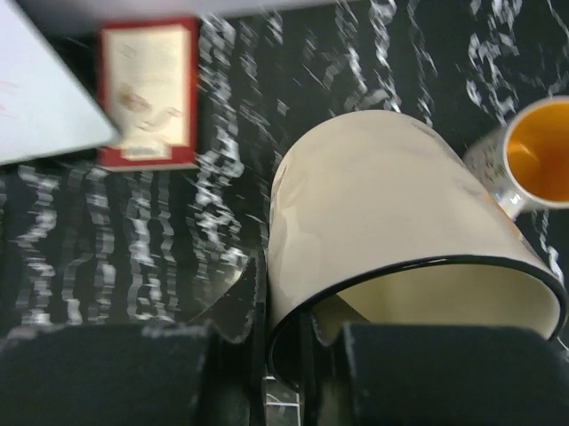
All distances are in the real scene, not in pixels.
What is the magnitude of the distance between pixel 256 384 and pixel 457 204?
2.81 inches

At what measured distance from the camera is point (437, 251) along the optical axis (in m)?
0.085

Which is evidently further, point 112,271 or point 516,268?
point 112,271

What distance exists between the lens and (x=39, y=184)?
0.497m

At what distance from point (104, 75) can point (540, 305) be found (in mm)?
530

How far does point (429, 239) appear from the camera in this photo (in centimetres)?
8.8

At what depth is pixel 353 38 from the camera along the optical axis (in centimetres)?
42.7

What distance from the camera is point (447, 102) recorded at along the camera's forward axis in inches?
15.96

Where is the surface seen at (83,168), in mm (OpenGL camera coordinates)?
(-288, 68, -485)

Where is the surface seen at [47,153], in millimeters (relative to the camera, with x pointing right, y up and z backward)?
(-325, 85, -466)

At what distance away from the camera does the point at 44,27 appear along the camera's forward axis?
0.489 m

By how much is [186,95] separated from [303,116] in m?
0.154

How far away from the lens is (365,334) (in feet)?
0.115

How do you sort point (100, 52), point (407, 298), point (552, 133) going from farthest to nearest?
1. point (100, 52)
2. point (552, 133)
3. point (407, 298)

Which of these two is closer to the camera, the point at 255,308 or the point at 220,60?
the point at 255,308

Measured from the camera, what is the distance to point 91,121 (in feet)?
1.384

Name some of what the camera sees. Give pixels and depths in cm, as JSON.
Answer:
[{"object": "cream mug", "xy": [391, 222], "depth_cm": 9.4}, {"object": "orange cup", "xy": [538, 164], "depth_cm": 37.9}]

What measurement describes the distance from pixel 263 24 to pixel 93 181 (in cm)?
31.4
